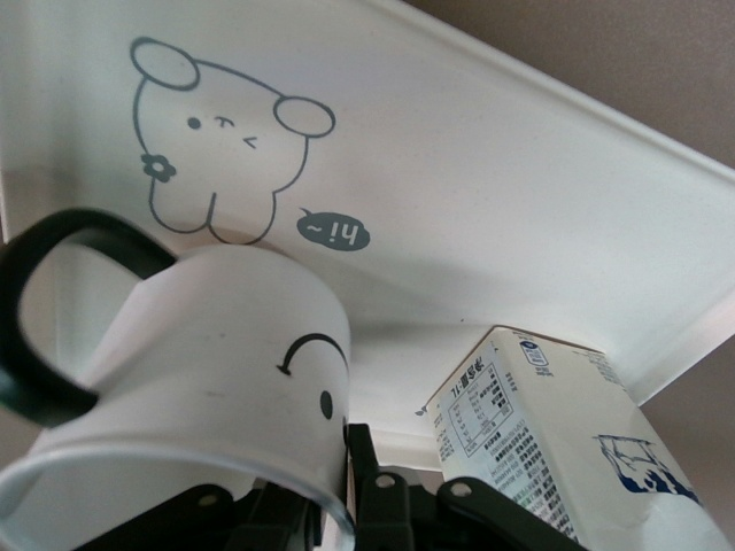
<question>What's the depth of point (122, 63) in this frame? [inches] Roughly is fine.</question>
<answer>5 inches</answer>
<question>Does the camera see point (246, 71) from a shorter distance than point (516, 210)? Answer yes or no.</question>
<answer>yes</answer>
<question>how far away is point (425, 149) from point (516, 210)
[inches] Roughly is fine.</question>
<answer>2 inches</answer>
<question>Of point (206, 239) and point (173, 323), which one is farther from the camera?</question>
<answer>point (206, 239)</answer>
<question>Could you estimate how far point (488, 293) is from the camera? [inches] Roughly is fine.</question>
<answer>8 inches</answer>
